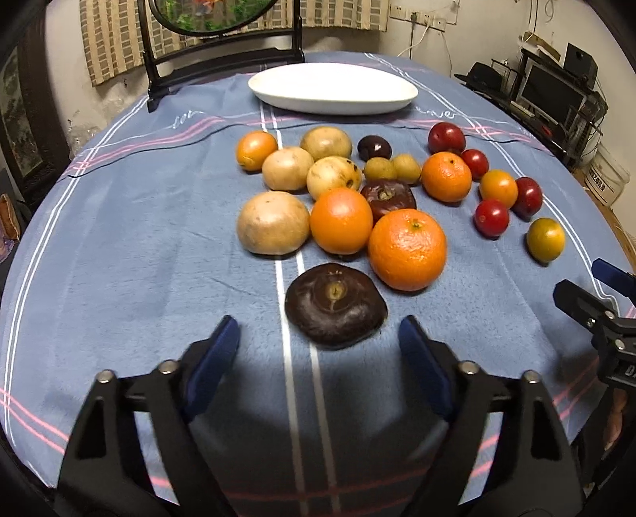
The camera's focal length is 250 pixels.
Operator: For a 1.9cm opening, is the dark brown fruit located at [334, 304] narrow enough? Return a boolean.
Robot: False
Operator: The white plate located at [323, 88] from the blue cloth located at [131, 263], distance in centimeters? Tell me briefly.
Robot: Looks like 36.6cm.
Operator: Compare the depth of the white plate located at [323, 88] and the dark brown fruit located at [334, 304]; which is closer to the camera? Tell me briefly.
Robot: The dark brown fruit is closest.
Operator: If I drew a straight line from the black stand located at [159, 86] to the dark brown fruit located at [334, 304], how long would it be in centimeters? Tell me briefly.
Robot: It comes to 60.9cm.
